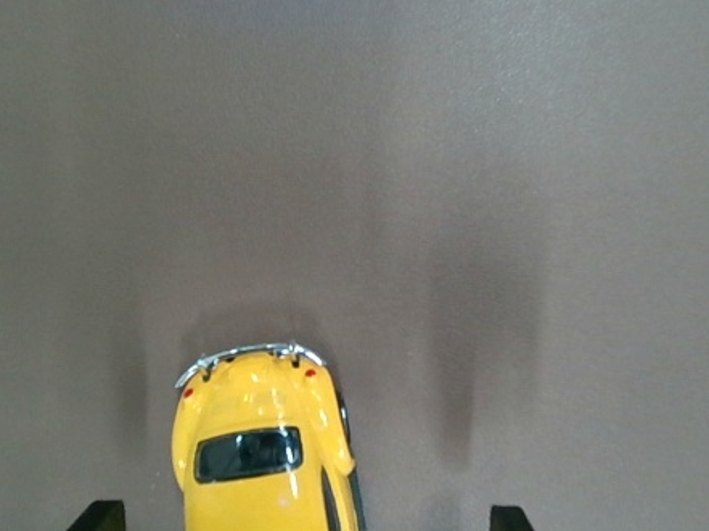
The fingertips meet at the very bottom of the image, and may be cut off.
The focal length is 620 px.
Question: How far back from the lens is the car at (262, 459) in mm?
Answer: 144 mm

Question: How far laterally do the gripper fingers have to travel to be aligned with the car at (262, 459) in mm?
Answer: Left by 11 mm

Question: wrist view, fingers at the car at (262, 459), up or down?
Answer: Up

